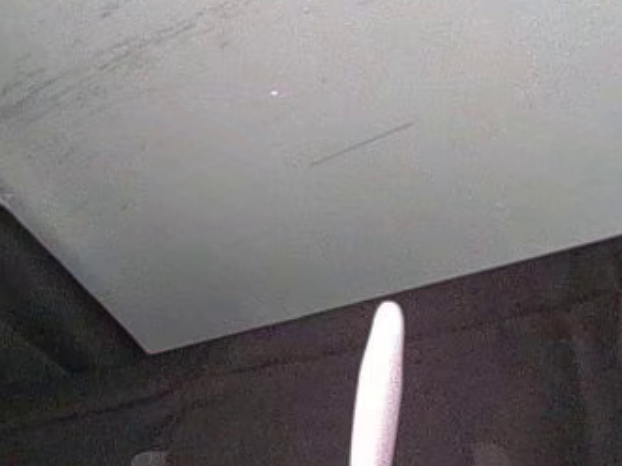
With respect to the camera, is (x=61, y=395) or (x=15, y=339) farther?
(x=15, y=339)

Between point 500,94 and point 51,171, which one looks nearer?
point 500,94

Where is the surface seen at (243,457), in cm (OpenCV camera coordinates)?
(-4.0, 13.1, 43.5)

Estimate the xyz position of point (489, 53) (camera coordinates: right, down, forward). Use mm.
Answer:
(161, -163, 675)

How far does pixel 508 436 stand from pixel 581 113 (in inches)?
16.97

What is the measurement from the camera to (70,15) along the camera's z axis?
2.410 ft

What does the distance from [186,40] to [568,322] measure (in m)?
0.492

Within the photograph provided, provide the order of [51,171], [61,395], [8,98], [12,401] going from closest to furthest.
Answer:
[61,395] < [12,401] < [8,98] < [51,171]

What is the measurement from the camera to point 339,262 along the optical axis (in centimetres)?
88.4

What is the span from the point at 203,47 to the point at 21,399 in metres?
0.372

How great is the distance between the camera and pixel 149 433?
1.634 ft

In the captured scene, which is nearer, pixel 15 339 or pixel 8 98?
pixel 8 98

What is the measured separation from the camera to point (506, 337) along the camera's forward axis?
39.3 centimetres

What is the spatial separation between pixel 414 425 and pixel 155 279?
64.5cm

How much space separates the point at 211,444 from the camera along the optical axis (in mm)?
457

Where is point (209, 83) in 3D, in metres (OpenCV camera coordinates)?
(-0.105, -0.155, 0.756)

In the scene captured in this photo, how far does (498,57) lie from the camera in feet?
2.211

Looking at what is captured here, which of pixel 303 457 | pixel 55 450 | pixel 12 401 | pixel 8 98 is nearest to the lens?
pixel 303 457

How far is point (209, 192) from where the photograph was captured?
854mm

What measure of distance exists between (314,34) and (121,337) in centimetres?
55.2

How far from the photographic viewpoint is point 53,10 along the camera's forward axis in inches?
28.95

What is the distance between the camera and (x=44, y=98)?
81.3 centimetres

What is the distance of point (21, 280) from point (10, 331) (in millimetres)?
78
